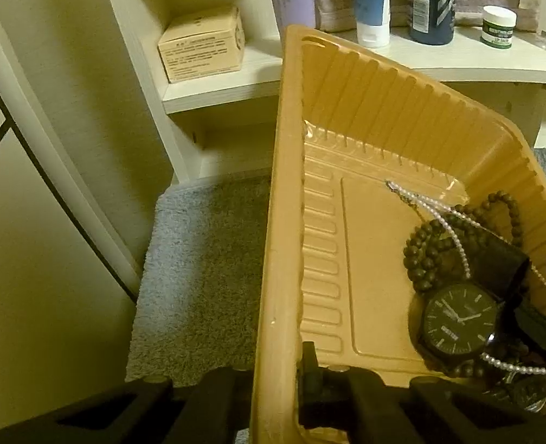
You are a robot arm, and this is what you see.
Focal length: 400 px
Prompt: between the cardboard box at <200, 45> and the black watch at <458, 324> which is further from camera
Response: It's the cardboard box.

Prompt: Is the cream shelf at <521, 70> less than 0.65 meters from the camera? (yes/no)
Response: yes

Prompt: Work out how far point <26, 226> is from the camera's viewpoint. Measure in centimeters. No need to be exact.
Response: About 36 centimeters.

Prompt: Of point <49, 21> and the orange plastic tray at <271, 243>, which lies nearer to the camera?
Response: The orange plastic tray at <271, 243> is nearer.

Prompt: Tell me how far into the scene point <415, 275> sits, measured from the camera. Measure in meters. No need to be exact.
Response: Its depth is about 0.23 meters.

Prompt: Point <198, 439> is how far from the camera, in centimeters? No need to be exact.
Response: It's 7 centimeters away.

